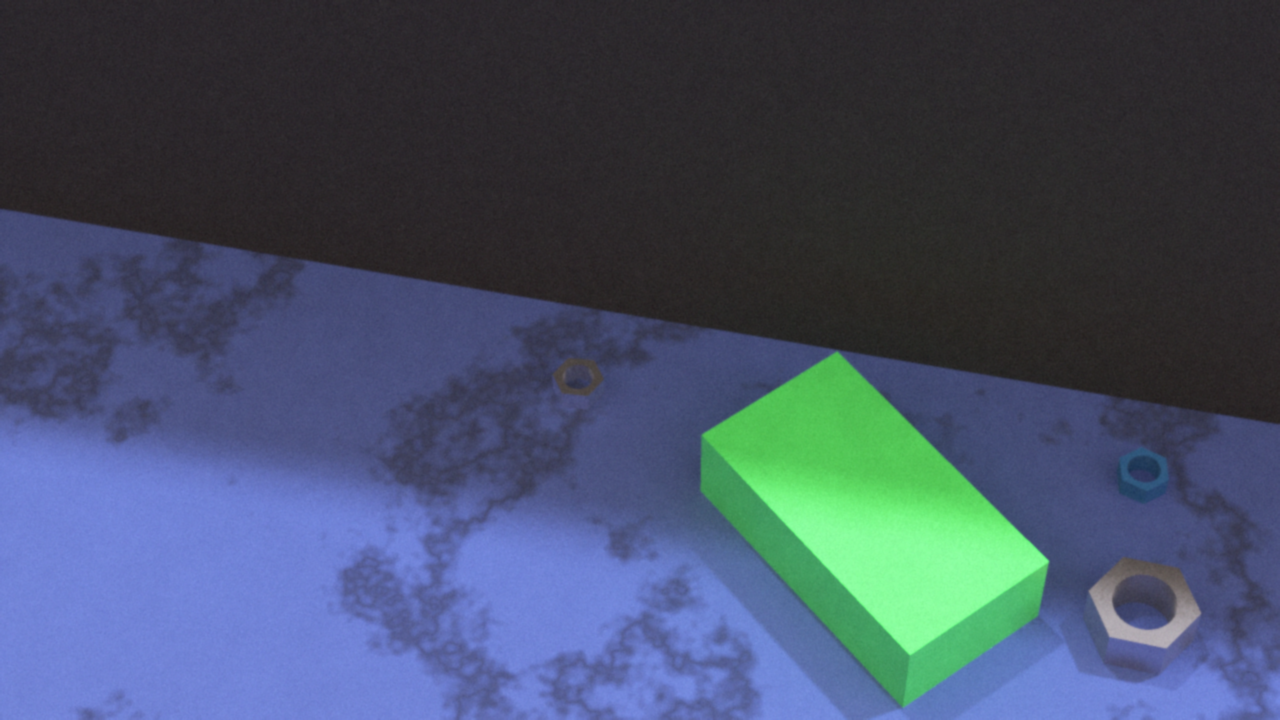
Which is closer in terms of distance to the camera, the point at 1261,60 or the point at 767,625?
the point at 1261,60

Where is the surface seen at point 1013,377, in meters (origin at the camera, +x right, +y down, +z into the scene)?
(0.080, 0.004, 0.596)

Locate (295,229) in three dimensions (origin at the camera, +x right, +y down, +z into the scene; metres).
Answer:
(-0.075, -0.028, 0.611)

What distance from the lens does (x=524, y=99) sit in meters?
0.56

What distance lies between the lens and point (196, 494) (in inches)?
22.84

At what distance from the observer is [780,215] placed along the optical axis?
572 millimetres

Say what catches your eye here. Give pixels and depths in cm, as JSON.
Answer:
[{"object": "block", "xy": [872, 527], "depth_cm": 55.0}]

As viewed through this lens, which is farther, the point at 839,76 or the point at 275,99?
the point at 275,99

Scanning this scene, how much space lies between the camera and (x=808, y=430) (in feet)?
1.85

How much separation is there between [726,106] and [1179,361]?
0.366 ft

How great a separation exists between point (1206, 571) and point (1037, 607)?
0.123 ft

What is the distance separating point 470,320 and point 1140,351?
144 millimetres

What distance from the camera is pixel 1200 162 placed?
1.749ft

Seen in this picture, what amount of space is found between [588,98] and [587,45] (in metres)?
0.01

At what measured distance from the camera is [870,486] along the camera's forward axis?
556 millimetres

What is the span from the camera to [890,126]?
1.784 ft

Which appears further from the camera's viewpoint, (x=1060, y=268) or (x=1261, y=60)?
(x=1060, y=268)

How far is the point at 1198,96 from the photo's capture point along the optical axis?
1.704ft
